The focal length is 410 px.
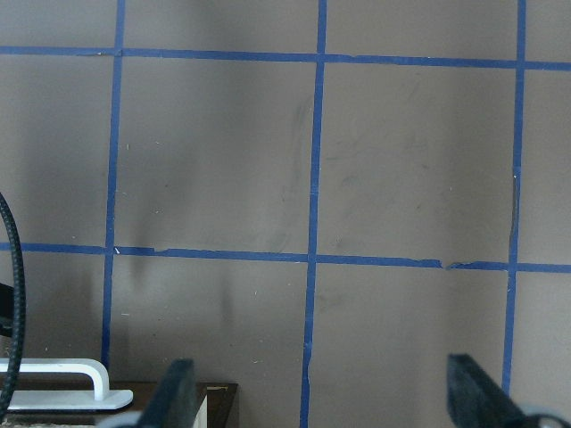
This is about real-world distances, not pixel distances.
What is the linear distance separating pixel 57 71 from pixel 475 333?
592 millimetres

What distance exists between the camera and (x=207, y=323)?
499 mm

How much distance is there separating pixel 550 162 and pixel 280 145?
32.1 cm

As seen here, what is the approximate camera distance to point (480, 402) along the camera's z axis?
0.119 metres

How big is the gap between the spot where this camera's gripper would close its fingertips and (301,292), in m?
0.338

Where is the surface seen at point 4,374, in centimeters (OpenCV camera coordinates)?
(-25.7, 14.6, 37.6)

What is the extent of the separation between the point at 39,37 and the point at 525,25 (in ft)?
1.911

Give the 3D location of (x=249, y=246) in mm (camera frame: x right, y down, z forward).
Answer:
(-45, 37, 497)

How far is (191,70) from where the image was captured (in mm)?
496

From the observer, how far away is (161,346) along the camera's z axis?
0.500 meters

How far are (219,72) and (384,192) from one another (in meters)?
0.244

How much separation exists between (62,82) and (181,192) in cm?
19.6

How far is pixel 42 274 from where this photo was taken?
0.502 metres

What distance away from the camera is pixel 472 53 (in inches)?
19.31

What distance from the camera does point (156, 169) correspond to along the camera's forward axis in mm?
498

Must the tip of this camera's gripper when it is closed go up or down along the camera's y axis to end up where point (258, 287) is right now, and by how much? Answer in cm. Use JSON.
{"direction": "down", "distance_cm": 2.8}

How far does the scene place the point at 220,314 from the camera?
49.9 cm

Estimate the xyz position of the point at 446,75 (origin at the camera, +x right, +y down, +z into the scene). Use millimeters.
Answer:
(190, -167, 491)

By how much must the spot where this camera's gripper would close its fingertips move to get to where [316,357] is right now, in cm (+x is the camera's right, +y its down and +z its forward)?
(2.3, 11.2, 33.7)

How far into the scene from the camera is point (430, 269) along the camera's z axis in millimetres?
494

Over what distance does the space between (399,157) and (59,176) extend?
40.9 centimetres

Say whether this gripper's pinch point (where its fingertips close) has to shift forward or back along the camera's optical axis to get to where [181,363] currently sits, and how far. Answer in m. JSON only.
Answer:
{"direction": "back", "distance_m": 0.019}
